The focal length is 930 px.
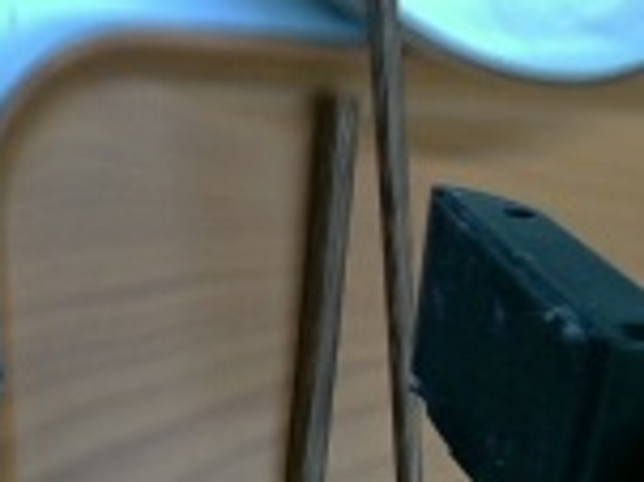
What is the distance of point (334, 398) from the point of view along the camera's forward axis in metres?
0.193

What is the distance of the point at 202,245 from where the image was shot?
177 mm

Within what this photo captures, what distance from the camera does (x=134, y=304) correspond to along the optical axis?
16.8 cm

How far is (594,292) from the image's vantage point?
0.294 ft

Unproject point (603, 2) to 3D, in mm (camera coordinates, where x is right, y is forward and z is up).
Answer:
(63, 229, 55)

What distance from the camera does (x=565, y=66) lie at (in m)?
0.201

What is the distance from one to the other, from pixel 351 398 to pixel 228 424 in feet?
0.098

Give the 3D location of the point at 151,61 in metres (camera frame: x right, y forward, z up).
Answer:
(-0.032, 0.169, 0.033)

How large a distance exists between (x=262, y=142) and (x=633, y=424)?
11.6 cm

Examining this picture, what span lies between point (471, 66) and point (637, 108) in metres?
0.088

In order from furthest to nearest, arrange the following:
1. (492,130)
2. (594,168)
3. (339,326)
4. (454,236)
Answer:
(594,168), (492,130), (339,326), (454,236)

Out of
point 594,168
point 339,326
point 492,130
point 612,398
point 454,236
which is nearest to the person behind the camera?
point 612,398

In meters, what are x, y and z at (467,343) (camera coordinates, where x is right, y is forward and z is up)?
(0.015, 0.102, -0.011)

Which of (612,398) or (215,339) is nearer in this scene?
(612,398)

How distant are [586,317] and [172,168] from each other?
10.5 cm

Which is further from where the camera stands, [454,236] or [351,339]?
[351,339]

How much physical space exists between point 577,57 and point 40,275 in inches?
4.78

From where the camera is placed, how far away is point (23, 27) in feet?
0.535

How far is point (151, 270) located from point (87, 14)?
5.0 centimetres

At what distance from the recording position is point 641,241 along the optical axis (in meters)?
0.255

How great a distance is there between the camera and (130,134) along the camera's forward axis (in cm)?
16.9

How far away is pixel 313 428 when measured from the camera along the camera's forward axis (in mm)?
189

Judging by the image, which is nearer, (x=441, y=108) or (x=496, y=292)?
(x=496, y=292)
